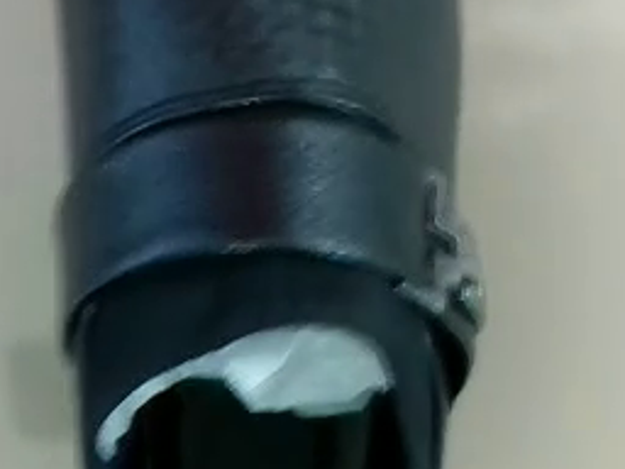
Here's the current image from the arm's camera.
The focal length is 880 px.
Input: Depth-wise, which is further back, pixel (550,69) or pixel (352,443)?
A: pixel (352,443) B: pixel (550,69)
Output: B
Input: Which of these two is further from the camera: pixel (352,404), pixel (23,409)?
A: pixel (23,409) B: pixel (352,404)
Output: A
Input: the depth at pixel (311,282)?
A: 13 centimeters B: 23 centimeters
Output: A
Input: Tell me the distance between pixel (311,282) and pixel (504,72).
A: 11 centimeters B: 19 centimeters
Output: A
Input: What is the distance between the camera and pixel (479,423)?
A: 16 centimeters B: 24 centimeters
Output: B
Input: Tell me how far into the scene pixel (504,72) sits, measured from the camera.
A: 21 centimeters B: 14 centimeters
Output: A
